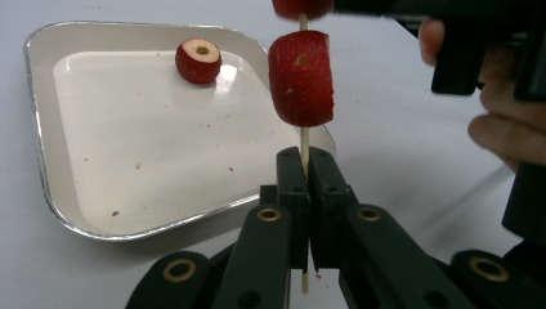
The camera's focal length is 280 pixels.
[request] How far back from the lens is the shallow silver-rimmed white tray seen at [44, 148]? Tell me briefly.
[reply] Maybe 118 mm.
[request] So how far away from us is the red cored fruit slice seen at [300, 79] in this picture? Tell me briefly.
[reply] About 76 mm from the camera.
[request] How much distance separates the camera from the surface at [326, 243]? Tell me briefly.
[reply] About 75 mm.
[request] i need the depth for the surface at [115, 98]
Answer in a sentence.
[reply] The depth is 166 mm.
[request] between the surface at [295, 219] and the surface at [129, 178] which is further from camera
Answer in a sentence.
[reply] It's the surface at [129, 178].
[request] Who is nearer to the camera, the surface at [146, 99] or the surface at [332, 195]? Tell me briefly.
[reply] The surface at [332, 195], by the look of it.
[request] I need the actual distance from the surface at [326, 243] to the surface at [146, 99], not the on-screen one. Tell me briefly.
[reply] Roughly 147 mm.
